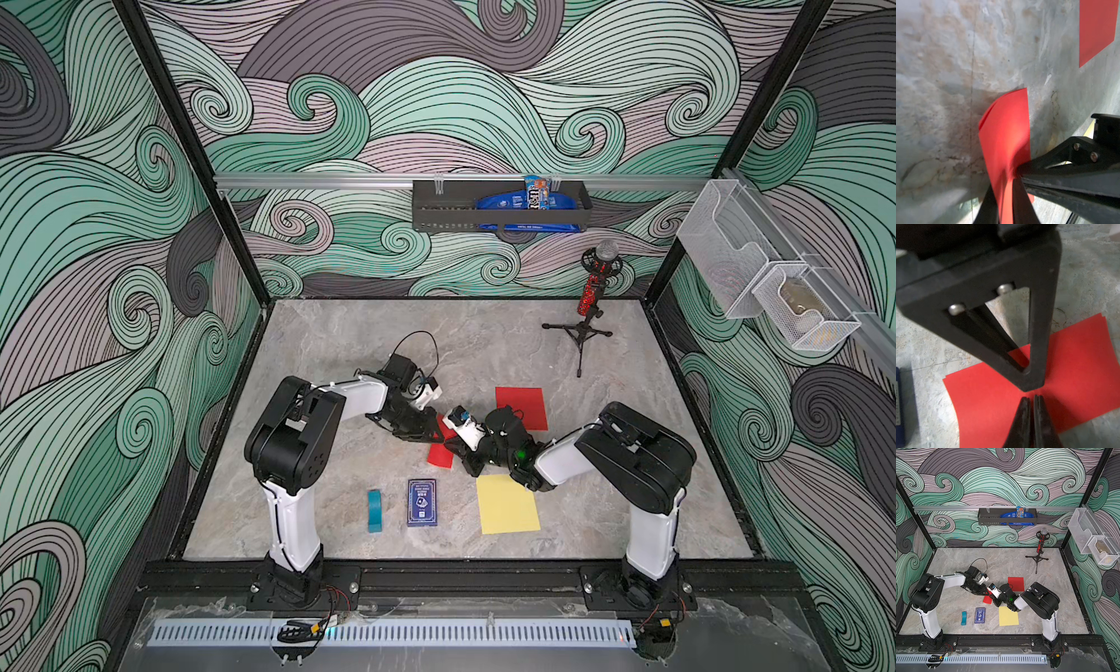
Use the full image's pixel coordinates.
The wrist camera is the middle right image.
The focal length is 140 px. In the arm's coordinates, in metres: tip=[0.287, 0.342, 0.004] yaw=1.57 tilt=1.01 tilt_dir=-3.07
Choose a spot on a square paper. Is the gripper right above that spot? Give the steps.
Square paper: pixel (1081, 366)
Going straight down, the gripper lands at: (1030, 406)
Gap right in the image: about 0.038 m
Gap up in the image: about 0.023 m
Image right, in the arm's axes = (cos(yaw), sin(yaw)) = (cos(1.57), sin(1.57)) = (0.001, 1.000)
Image up, in the arm's axes = (-sin(yaw), cos(yaw)) = (-1.000, 0.001)
Move = gap right * image right + gap up * image up = 0.038 * (0.001, 1.000) + 0.023 * (-1.000, 0.001) = (-0.023, 0.038) m
New position = tip + move = (0.287, 0.342) + (-0.023, 0.038) = (0.264, 0.380) m
Distance to move = sqrt((-0.023)^2 + 0.038^2) = 0.044 m
Lined up (within 0.02 m)? 0.044 >= 0.02, so no
